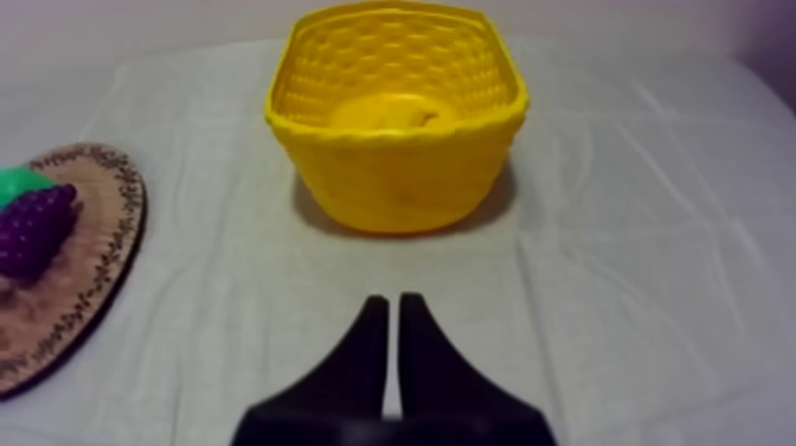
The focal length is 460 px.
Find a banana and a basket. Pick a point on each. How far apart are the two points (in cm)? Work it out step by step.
Banana: at (385, 114), depth ≈ 45.1 cm
Basket: at (403, 178), depth ≈ 29.0 cm
Gap across the image ≈ 8.3 cm
Depth gap = 45.1 - 29.0 = 16.1 cm
Distance = √(gap across the image² + depth gap²) = √(8.3² + 16.1²) = 18.1 cm
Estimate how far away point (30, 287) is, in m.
0.298
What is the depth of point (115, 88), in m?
0.512
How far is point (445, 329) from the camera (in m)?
0.291
